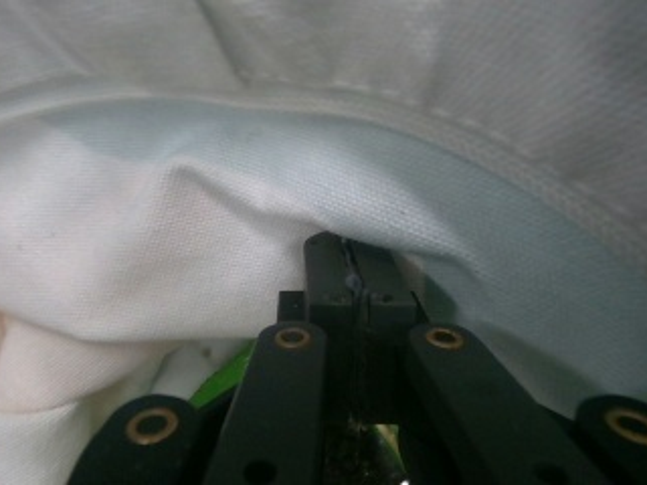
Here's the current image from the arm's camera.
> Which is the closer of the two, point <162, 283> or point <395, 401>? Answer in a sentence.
Between point <395, 401> and point <162, 283>, the nearer to the camera turns out to be point <395, 401>.
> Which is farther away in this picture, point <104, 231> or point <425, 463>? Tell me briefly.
For point <104, 231> versus point <425, 463>, the deeper object is point <104, 231>.
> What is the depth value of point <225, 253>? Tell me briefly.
Looking through the camera, point <225, 253> is about 0.099 m away.
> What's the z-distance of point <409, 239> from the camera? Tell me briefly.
Along the camera's viewing axis, point <409, 239> is 0.083 m out.
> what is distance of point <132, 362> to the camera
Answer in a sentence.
As far as I can tell, point <132, 362> is 0.095 m from the camera.
